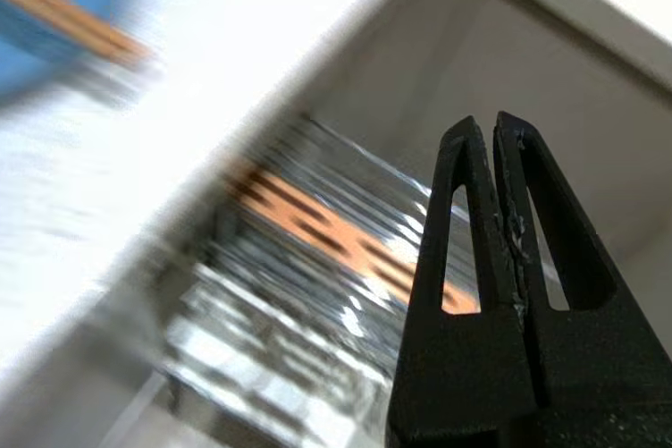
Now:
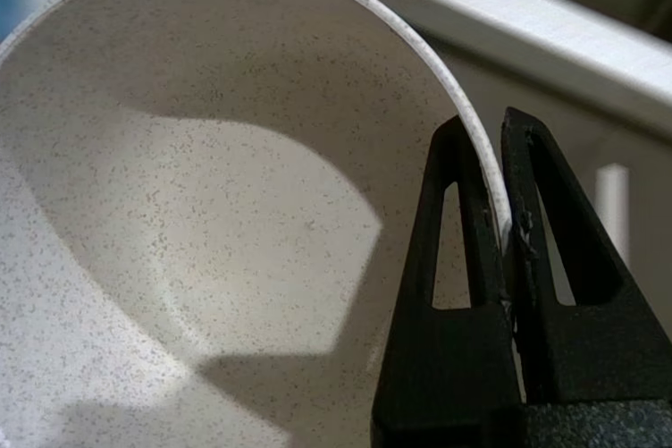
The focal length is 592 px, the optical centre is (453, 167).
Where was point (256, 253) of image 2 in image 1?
out of view
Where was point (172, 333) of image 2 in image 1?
out of view
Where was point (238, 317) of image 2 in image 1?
out of view
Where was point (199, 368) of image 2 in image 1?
out of view
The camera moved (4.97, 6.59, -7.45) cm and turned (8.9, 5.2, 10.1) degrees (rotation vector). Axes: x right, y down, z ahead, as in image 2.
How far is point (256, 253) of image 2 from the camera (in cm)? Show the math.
Same point in image 1: out of view, so can't triangulate
Depth ≈ 18.5 cm
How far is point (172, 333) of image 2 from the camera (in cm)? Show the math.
Same point in image 1: out of view, so can't triangulate
Depth ≈ 17.8 cm
